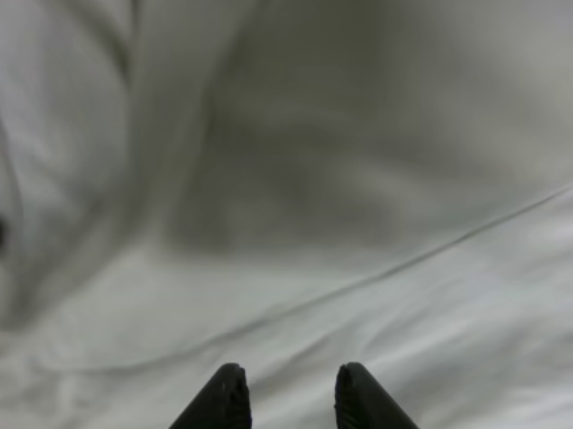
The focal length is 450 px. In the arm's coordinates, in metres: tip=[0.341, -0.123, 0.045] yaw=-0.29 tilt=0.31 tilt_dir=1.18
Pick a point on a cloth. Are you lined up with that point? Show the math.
Cloth: pixel (291, 176)
Going straight down, the gripper lands at: (284, 309)
Offset right in the image ~ 0.002 m
Offset up in the image ~ 0.043 m
Image right, in the arm's axes = (cos(yaw), sin(yaw)) = (cos(-0.29), sin(-0.29)) = (0.958, -0.286)
Image up, in the arm's axes = (-sin(yaw), cos(yaw)) = (0.286, 0.958)
Move = offset right * image right + offset up * image up = 0.002 * (0.958, -0.286) + 0.043 * (0.286, 0.958) = (0.014, 0.041) m
Target = tip + move = (0.341, -0.123) + (0.014, 0.041) = (0.355, -0.082) m
Length of the move = sqrt(0.014**2 + 0.041**2) = 0.043 m
Lined up (within 0.02 m)? 0.043 >= 0.02, so no
